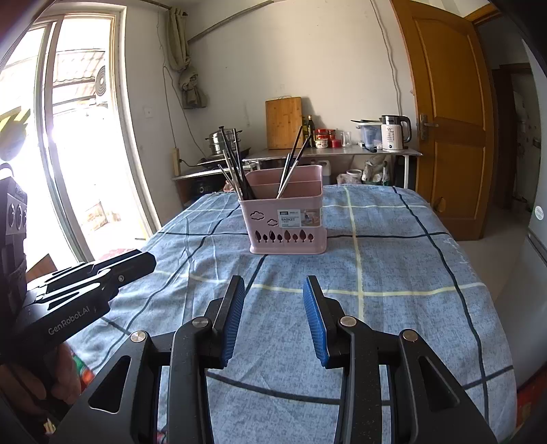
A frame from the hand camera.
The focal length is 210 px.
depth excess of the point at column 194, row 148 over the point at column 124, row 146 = 58.6 cm
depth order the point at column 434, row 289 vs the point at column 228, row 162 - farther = the point at column 228, row 162
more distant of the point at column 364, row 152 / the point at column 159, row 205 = the point at column 159, row 205
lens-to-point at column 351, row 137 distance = 150.4 cm
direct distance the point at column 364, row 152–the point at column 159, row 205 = 152.8 cm
